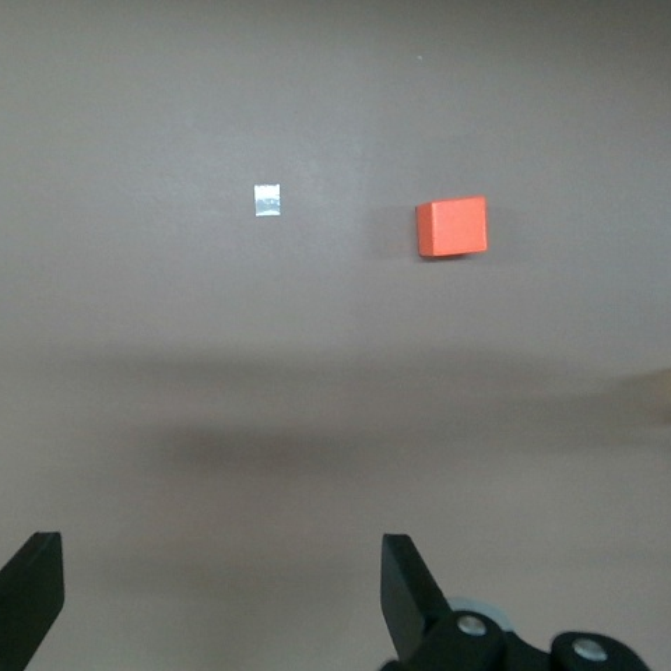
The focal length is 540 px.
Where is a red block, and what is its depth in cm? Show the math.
Pixel: (450, 224)
Edges: (418, 230), (485, 223)
Span in the image = √((485 - 418)² + (230 - 223)²) = 67 px
True span ≈ 5.9 cm
Depth = focal length · true span / span in the image = 540 · 5.9 / 67 = 47.6 cm
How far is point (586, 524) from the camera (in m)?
0.586
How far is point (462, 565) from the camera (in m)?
0.594
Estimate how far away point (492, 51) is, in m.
0.509
